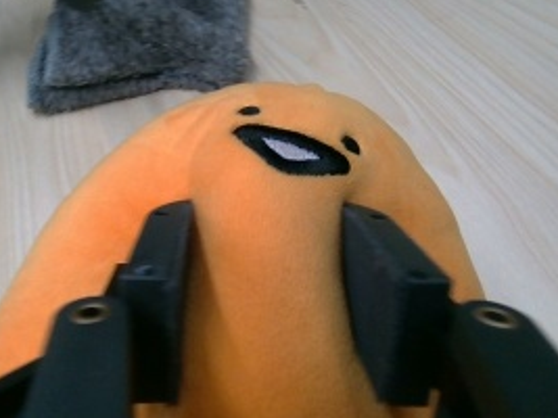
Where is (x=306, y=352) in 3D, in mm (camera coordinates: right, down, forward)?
(5, 26, 84)

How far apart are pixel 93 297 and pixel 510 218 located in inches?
7.26

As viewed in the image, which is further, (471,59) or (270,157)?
(471,59)

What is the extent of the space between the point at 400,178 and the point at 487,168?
0.103 m

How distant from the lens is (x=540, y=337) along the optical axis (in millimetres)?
67

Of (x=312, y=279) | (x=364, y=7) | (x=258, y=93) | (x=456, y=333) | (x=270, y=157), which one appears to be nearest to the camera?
(x=456, y=333)

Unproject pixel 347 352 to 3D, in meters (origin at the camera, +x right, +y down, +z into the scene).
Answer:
(0.012, 0.027, 0.087)

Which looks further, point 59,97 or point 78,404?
point 59,97

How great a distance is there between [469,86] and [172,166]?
191 mm

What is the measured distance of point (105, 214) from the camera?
0.110 metres

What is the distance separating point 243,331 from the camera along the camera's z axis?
8.6 cm

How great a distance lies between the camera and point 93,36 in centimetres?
25.6

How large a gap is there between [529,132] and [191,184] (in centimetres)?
18.5

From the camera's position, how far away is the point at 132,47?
0.256 m

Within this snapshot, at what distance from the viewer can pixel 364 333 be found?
0.086 metres

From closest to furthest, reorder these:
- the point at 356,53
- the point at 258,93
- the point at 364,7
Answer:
the point at 258,93, the point at 356,53, the point at 364,7

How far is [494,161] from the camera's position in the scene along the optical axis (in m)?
0.222

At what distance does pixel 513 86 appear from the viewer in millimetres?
250

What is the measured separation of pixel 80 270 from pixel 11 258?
0.145 metres

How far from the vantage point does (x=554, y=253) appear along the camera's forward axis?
192mm

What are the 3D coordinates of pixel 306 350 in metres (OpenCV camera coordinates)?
(0.005, 0.026, 0.084)
